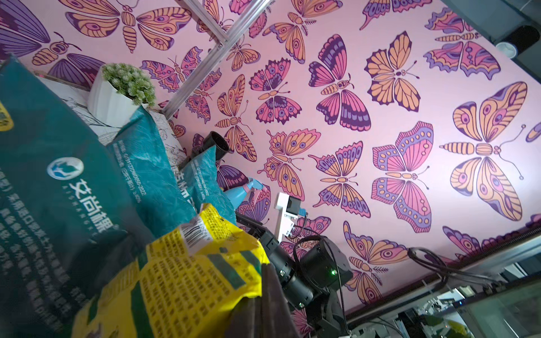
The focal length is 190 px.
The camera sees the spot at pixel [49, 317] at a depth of 111 mm.
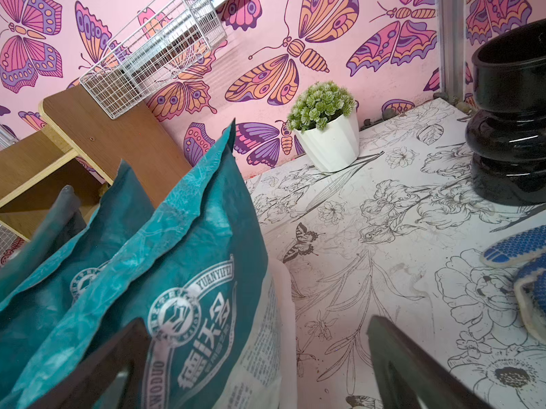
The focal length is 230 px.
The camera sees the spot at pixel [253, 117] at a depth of 633 mm.
